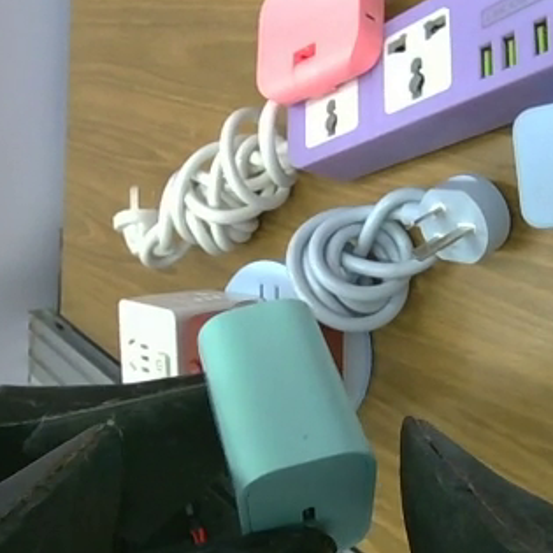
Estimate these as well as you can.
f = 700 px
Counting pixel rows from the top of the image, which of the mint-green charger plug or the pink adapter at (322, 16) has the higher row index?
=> The mint-green charger plug.
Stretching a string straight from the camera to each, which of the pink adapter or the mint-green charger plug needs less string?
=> The mint-green charger plug.
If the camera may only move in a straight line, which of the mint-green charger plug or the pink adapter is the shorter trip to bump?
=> The mint-green charger plug.
